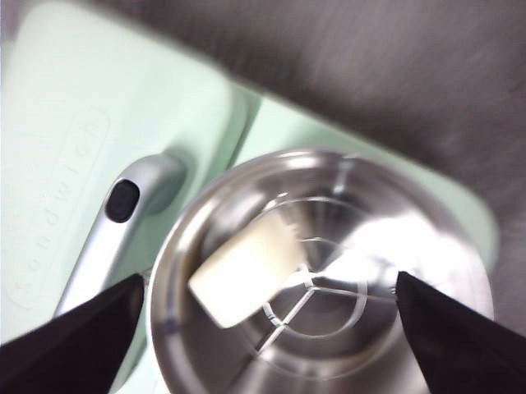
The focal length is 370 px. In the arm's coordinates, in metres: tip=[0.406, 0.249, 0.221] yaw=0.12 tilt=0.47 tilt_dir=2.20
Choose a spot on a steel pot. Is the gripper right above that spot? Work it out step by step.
Steel pot: at (444, 247)
Spot straight below the gripper: (302, 257)
Offset right in the picture ≈ 0.063 m
Offset up in the picture ≈ 0.010 m
Picture right, in the arm's axes = (cos(yaw), sin(yaw)) = (cos(0.12), sin(0.12)) = (0.993, 0.120)
Picture up, in the arm's axes = (-sin(yaw), cos(yaw)) = (-0.120, 0.993)
Move = offset right × picture right + offset up × picture up = 0.063 × (0.993, 0.120) + 0.010 × (-0.120, 0.993) = (0.061, 0.017) m
New position = tip + move = (0.406, 0.249) + (0.061, 0.017) = (0.467, 0.266) m
Distance to move = √(0.061² + 0.017²) = 0.063 m
Lined up (within 0.02 m)? 0.063 ≥ 0.02, so no
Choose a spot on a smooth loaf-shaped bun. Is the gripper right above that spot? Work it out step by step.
Smooth loaf-shaped bun: at (244, 269)
Spot straight below the gripper: (302, 257)
Offset right in the picture ≈ -0.026 m
Offset up in the picture ≈ -0.006 m
Picture right, in the arm's axes = (cos(yaw), sin(yaw)) = (cos(0.12), sin(0.12)) = (0.993, 0.120)
Picture up, in the arm's axes = (-sin(yaw), cos(yaw)) = (-0.120, 0.993)
Move = offset right × picture right + offset up × picture up = -0.026 × (0.993, 0.120) + (-0.006) × (-0.120, 0.993) = (-0.025, -0.009) m
New position = tip + move = (0.406, 0.249) + (-0.025, -0.009) = (0.381, 0.240) m
Distance to move = √((-0.025)² + (-0.009)²) = 0.027 m
Lined up (within 0.02 m)? 0.027 ≥ 0.02, so no
